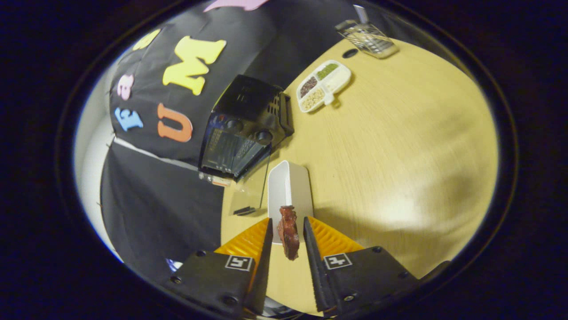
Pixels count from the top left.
**Question:** I want to know how far the white rectangular plastic tray near (299, 186) is from the camera. Give it in inches. No need to be exact. Leave out the unit.
**Answer:** 9

**Question:** How much extra depth does pixel (226, 79) have over pixel (292, 138) (inches)? No need to be exact. Leave out the unit.
**Answer:** 5

**Question:** Find the depth of the pale wooden counter near (399, 155). Give it in inches. No need to be exact. Leave out the unit.
**Answer:** 5

**Question:** camera to the black toaster oven near (244, 128) longer than camera to pixel (241, 65)?
**Answer:** no

**Question:** From the camera's viewpoint, is pixel (220, 84) closer in than pixel (320, 228)?
**Answer:** no

